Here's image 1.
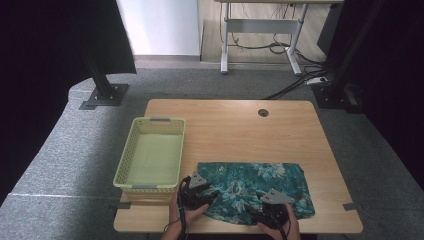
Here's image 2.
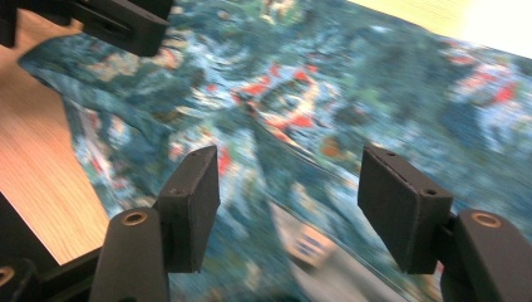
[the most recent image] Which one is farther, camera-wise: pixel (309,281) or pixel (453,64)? pixel (453,64)
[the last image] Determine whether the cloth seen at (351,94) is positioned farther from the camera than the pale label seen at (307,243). yes
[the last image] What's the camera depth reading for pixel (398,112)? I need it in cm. 16.2 cm
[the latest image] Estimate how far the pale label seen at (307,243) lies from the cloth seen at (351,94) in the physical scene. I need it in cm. 9.7 cm
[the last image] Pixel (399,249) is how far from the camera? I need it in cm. 7.0 cm
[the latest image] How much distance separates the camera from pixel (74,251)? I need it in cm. 13.0 cm
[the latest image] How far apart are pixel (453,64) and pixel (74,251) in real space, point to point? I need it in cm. 23.2 cm
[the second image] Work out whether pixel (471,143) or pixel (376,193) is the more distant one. pixel (471,143)
